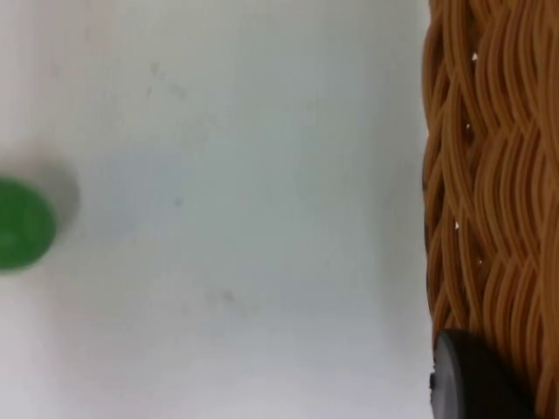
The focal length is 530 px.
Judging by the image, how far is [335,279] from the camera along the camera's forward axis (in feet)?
1.046

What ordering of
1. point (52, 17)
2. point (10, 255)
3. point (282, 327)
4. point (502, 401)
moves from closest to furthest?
point (502, 401) < point (10, 255) < point (52, 17) < point (282, 327)

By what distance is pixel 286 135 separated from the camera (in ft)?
1.012

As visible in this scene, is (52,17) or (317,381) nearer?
(52,17)

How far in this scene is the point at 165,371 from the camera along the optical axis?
0.281 meters

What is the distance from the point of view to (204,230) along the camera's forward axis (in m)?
0.290

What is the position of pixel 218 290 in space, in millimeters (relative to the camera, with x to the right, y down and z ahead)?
(-35, 39, 293)

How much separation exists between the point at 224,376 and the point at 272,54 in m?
0.182

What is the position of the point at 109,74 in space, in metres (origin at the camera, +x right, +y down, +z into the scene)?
(-0.088, -0.073, 0.274)

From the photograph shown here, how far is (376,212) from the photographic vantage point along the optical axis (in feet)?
1.081

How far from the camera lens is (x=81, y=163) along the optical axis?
0.880ft

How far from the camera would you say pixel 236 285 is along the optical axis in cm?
29.6

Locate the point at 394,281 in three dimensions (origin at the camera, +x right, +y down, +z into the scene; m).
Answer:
(0.069, 0.039, 0.333)

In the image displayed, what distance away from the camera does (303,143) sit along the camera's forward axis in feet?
1.025

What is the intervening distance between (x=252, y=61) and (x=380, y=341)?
0.600 ft

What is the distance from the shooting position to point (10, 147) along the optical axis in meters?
0.257

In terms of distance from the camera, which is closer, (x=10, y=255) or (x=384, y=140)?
(x=10, y=255)

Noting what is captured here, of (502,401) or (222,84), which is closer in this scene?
(502,401)

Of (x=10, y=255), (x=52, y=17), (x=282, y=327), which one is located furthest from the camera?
(x=282, y=327)

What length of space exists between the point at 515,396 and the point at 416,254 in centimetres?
23.1

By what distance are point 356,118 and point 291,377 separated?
158mm

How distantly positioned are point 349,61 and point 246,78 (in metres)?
0.067

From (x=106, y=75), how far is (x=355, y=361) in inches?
8.35
